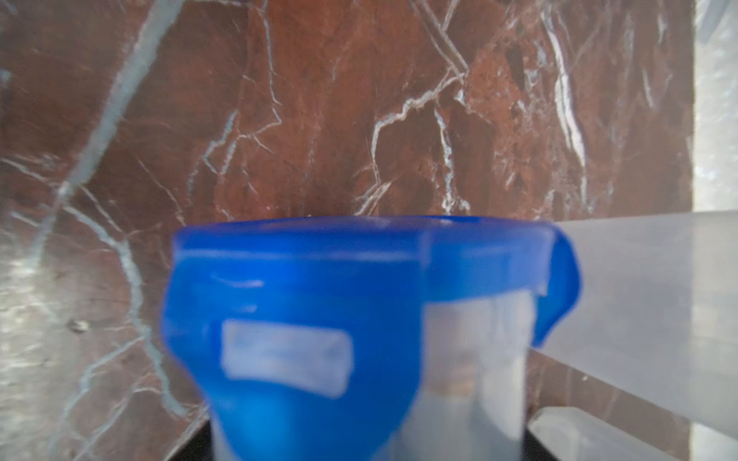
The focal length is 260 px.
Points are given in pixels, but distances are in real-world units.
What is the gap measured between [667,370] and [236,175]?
17.0 cm

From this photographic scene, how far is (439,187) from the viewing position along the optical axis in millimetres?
140

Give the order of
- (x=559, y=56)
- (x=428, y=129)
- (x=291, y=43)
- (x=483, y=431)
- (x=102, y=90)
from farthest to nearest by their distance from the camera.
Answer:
(x=559, y=56), (x=428, y=129), (x=291, y=43), (x=102, y=90), (x=483, y=431)

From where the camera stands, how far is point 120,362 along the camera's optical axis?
0.090 metres

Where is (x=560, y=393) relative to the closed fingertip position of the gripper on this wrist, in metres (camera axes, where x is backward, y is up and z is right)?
(-0.079, -0.050, 0.134)

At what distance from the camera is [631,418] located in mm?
205

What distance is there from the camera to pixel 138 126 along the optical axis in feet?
0.304

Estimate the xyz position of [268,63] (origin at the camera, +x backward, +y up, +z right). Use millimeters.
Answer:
(-109, 66, -39)

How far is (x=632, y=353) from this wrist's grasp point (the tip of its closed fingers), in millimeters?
103

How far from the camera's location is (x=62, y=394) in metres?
0.085

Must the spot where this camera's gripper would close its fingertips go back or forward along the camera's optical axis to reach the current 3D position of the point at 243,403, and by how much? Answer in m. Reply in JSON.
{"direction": "back", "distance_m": 0.027}

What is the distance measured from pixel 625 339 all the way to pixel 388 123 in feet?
0.421

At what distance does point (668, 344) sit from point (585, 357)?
34mm

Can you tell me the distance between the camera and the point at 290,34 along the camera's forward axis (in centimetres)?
11.2

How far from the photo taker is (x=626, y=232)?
0.374 feet

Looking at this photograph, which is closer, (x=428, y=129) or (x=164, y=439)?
(x=164, y=439)

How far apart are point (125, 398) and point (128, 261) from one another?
45mm

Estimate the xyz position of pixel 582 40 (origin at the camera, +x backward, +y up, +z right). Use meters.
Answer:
(-0.186, 0.129, 0.160)

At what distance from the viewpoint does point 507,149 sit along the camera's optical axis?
0.158 meters

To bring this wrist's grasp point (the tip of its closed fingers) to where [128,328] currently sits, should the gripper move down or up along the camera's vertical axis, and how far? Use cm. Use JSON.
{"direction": "up", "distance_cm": 1.9}

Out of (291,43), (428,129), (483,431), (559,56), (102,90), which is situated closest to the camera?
(483,431)

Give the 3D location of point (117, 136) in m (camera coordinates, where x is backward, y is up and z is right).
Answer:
(-0.091, 0.031, -0.085)

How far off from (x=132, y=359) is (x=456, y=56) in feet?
0.646

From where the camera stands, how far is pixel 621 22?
0.669ft

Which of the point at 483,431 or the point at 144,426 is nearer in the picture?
the point at 483,431

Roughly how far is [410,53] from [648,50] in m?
0.239

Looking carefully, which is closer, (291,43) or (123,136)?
(123,136)
